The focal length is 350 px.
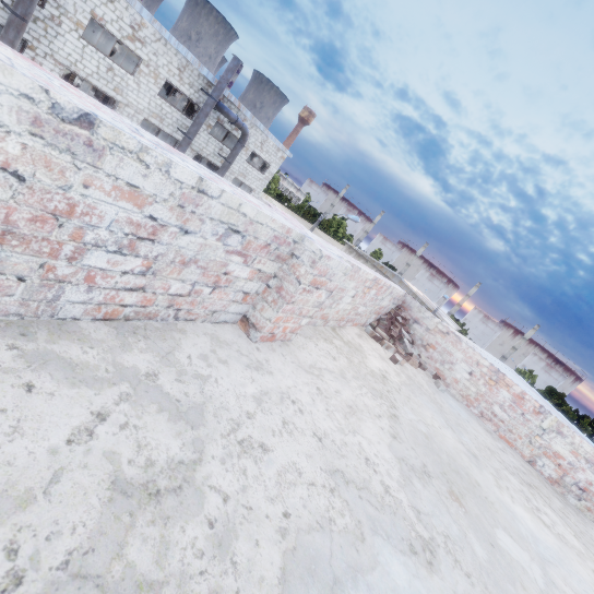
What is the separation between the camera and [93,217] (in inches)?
48.0

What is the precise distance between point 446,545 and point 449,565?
141 millimetres

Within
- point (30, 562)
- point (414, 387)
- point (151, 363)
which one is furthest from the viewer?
point (414, 387)

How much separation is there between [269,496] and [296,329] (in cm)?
155

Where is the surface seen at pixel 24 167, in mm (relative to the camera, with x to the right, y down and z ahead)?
(-772, -367, 976)

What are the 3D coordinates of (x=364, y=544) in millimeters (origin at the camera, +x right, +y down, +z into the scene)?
(295, 1091, 1545)

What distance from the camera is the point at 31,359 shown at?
1.18 meters

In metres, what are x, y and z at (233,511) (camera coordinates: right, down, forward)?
(-0.23, 0.76, 1.23)

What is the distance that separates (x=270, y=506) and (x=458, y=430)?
359 cm

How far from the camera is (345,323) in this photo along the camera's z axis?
466 centimetres

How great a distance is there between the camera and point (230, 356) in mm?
2095

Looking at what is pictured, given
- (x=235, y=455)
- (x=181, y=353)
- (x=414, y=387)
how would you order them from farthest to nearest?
(x=414, y=387)
(x=181, y=353)
(x=235, y=455)

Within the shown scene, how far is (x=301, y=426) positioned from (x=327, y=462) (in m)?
0.23

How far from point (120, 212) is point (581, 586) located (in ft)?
13.8

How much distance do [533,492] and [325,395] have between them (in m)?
3.46

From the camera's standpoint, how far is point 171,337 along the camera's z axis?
185 centimetres

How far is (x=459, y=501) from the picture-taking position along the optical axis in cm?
258

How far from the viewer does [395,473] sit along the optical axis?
2.28 meters

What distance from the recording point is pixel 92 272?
4.49 ft

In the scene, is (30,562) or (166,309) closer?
(30,562)

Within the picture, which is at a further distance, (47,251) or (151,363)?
(151,363)

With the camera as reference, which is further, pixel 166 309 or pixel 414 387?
pixel 414 387

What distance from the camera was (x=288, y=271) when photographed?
236 centimetres
